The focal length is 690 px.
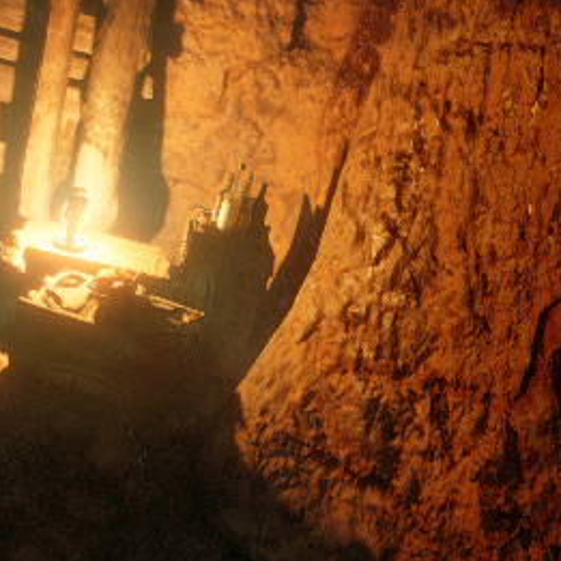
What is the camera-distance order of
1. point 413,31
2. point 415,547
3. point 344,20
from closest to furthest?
point 415,547 < point 413,31 < point 344,20

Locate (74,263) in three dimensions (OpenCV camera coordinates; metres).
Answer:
(-1.44, -0.10, 4.71)

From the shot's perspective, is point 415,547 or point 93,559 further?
point 93,559

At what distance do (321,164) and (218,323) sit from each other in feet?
4.79

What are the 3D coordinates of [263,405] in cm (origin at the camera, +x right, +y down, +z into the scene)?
(-10, 68, 363)

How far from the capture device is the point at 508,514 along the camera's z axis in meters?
2.26

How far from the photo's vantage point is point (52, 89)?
4.95 meters

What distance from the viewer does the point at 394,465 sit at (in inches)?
113

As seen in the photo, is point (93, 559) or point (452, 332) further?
point (93, 559)

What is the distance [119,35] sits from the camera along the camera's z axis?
479cm

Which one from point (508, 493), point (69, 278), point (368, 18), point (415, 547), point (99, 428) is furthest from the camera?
point (368, 18)

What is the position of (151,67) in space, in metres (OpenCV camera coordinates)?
(-1.03, -1.63, 5.56)

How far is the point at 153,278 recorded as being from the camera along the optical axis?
4.84m

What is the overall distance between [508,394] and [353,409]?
91cm

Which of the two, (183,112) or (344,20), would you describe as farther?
(183,112)

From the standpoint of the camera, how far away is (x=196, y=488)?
12.3ft

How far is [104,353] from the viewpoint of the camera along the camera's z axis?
13.5 ft

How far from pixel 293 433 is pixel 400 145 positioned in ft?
4.77

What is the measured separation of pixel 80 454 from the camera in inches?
145

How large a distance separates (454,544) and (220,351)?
275cm

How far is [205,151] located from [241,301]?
1808mm

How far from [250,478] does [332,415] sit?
2.03ft

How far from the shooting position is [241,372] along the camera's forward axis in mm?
5311
